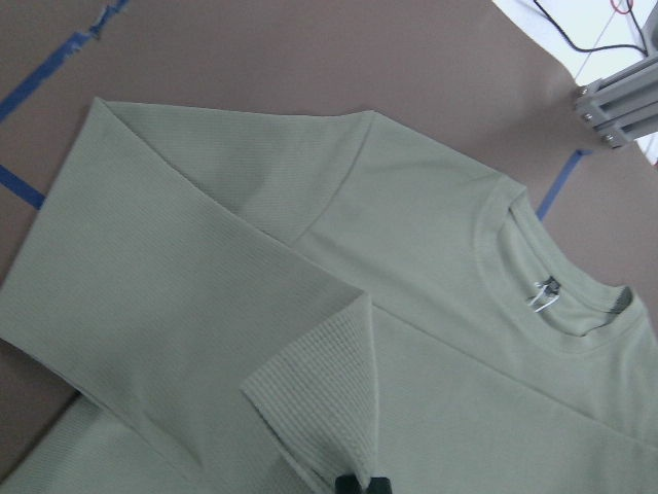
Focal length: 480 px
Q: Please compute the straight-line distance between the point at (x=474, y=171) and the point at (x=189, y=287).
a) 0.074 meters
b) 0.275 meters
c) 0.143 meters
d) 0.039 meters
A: b
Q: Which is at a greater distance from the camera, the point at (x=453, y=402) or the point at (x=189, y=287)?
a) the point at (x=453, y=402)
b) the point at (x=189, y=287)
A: a
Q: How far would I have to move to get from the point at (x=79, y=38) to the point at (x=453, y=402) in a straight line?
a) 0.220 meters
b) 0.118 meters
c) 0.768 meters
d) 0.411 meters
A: d
